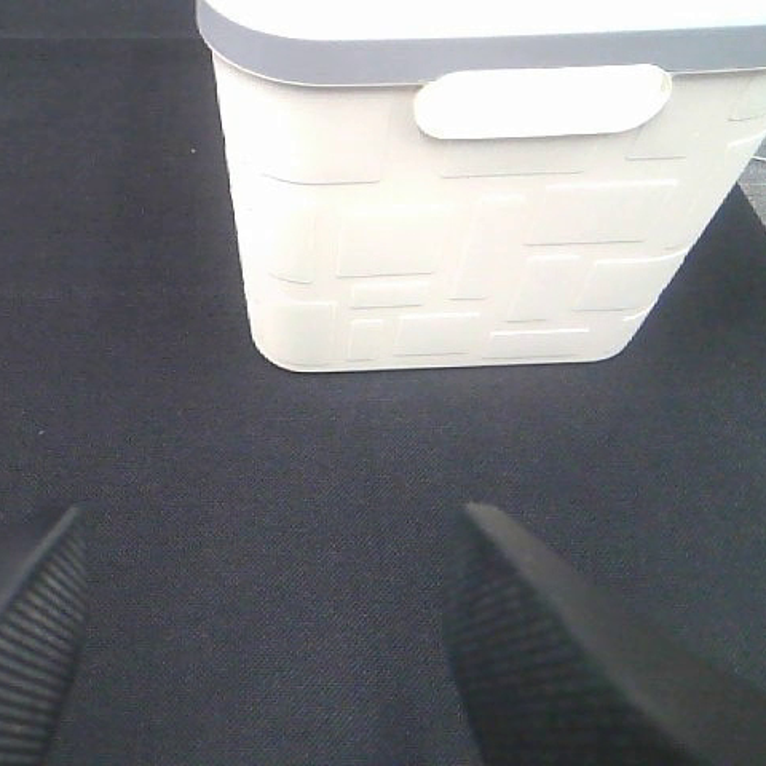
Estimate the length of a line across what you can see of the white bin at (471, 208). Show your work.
Actual size ~ 21.2 cm
Opposite edges: (230, 186), (733, 186)
Apparent size = 733 - 230 = 503 px
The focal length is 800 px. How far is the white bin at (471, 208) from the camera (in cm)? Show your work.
Distance = focal length * actual size / apparent size = 800 * 21.2 / 503 = 33.7 cm
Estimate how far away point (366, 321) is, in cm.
40.9
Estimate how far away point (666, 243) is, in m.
0.36
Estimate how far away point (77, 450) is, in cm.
41.9
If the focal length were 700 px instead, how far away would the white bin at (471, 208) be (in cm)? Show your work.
Distance = focal length * actual size / apparent size = 700 * 21.2 / 503 = 29.5 cm
